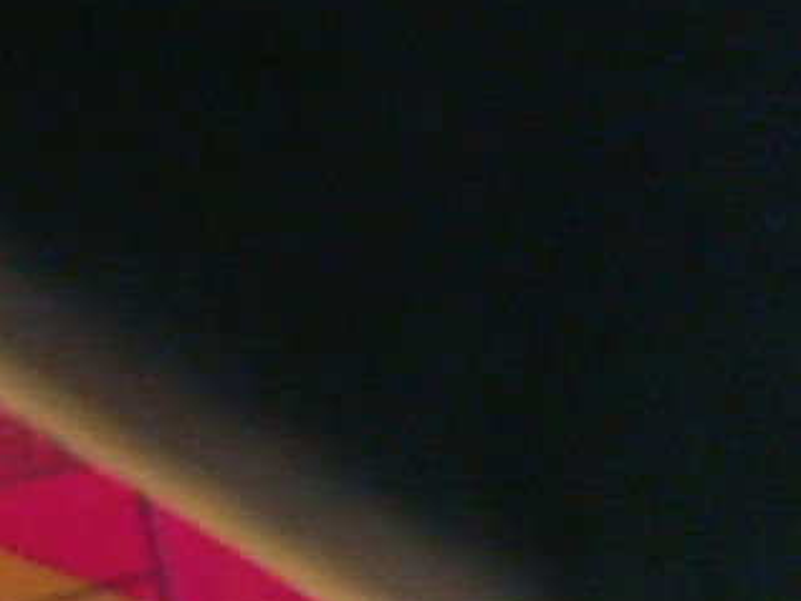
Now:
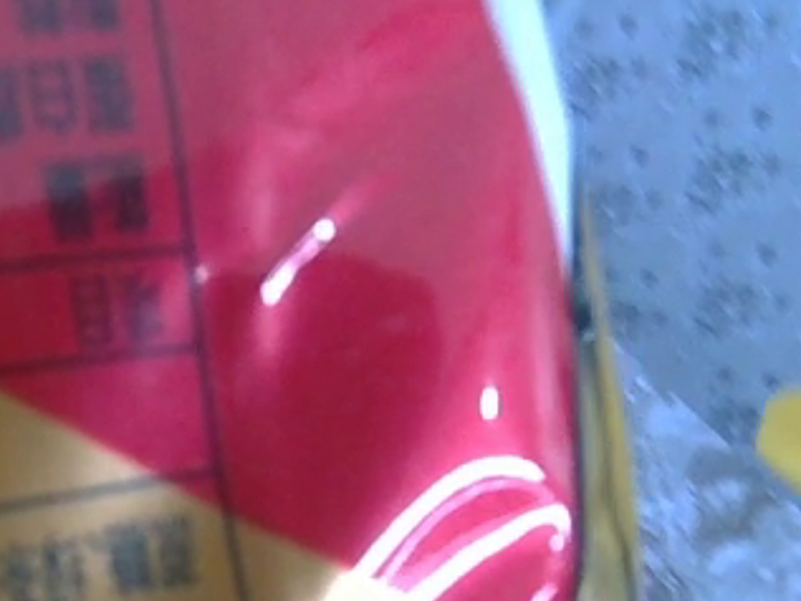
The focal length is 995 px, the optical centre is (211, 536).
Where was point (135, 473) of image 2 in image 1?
moved
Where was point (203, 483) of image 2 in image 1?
moved
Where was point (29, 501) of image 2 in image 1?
moved
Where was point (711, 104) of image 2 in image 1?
out of view
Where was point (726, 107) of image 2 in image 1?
out of view
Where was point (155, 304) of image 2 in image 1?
moved
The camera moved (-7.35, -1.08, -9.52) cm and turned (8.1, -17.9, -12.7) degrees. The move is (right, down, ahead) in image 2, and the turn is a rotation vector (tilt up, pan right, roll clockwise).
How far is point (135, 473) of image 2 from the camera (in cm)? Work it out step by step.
Match in image 1: it moved, so can't triangulate
Depth by eye ≈ 5.0 cm
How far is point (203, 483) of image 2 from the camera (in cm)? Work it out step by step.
Match in image 1: it moved, so can't triangulate
Depth by eye ≈ 5.1 cm
